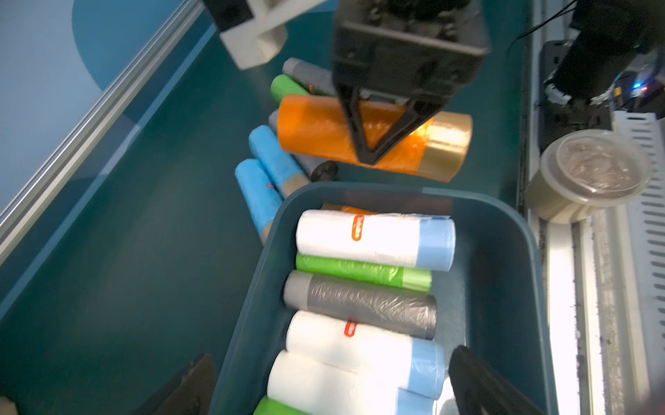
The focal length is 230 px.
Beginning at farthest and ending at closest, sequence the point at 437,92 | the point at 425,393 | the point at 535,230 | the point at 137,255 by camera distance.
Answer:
the point at 137,255
the point at 535,230
the point at 425,393
the point at 437,92

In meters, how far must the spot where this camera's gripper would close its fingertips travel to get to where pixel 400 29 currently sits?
0.13

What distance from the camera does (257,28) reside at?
0.13 metres

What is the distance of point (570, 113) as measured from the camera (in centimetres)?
30.1

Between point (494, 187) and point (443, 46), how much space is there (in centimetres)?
26.7

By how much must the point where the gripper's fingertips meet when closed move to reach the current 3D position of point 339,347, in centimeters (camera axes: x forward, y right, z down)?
(12.4, 1.1, 6.0)

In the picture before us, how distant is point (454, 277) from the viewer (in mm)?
264

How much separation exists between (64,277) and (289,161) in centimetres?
41.4

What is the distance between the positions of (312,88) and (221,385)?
412 mm

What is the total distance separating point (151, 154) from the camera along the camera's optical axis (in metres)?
0.47

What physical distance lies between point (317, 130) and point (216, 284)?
0.804ft

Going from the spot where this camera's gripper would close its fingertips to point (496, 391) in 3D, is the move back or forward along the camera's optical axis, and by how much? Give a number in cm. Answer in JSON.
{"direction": "back", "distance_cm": 2.9}

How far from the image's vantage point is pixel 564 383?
212 millimetres

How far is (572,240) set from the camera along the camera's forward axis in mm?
260

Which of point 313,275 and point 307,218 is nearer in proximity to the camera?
point 307,218

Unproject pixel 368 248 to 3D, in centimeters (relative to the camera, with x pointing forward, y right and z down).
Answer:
(22.0, 3.9, 2.4)

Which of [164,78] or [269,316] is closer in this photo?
[269,316]

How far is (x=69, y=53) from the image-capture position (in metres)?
0.42

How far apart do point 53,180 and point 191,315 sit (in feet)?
1.19

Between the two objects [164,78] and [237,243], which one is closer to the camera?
[237,243]

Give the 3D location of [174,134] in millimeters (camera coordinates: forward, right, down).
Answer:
(475, -313, -167)

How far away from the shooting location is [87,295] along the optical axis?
355 millimetres

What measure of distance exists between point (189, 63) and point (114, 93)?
18.3 centimetres

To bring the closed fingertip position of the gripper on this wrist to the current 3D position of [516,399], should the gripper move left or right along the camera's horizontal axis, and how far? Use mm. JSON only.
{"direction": "right", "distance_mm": 52}

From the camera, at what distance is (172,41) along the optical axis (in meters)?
0.53

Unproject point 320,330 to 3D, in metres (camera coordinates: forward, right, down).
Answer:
(0.231, -0.007, 0.101)

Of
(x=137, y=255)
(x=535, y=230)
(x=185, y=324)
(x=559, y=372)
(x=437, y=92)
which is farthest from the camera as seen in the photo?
(x=137, y=255)
